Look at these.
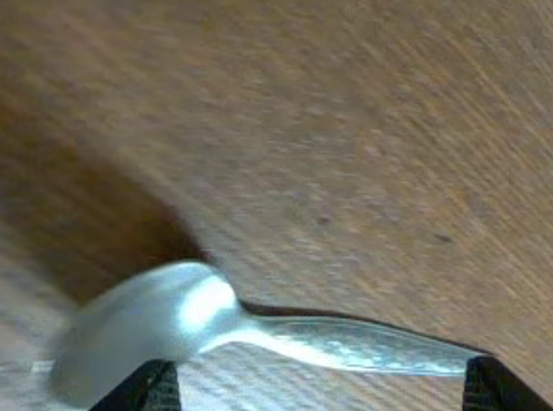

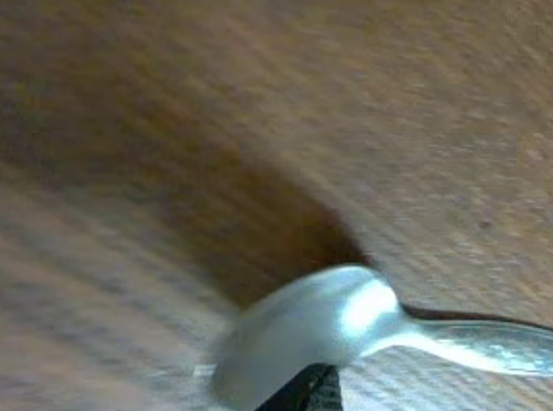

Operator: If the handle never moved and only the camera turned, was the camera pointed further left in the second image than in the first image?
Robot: yes
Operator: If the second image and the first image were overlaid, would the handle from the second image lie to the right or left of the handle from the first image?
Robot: right
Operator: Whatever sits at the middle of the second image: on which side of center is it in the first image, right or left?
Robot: left
